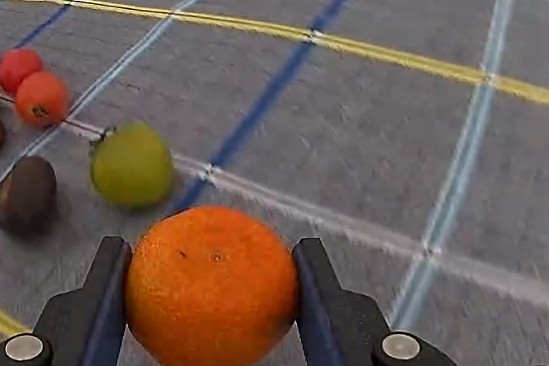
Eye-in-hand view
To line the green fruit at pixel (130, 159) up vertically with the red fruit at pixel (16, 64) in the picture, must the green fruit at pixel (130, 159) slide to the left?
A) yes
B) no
A
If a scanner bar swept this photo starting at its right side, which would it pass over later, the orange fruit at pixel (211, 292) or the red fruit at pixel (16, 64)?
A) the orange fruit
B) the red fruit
B
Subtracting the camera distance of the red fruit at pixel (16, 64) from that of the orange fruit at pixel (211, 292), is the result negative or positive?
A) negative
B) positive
A
